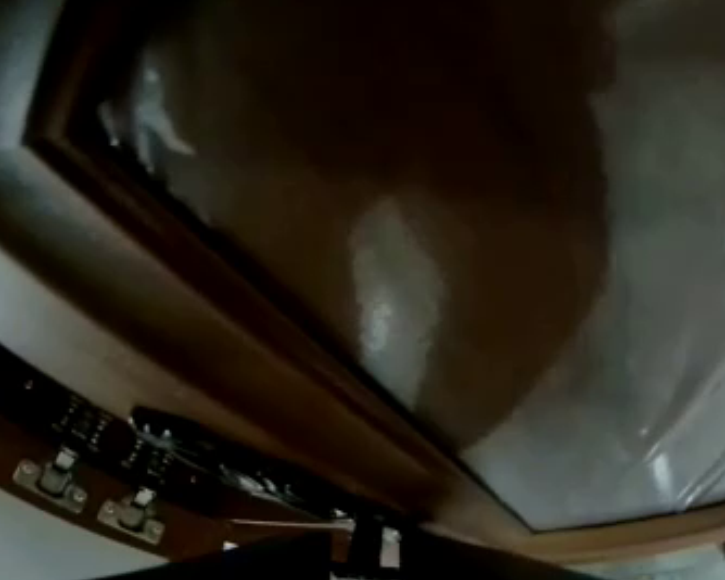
Could you check which is nearer to the camera, the point at column 656, row 546 or the point at column 109, row 483? -> point at column 656, row 546
In terms of distance to the camera, which is greater: the point at column 222, row 520 or the point at column 146, row 539? -> point at column 222, row 520
Please report the distance between the lens and the point at column 87, row 489. Use cm. A rough figure will do. Just the number. -> 19
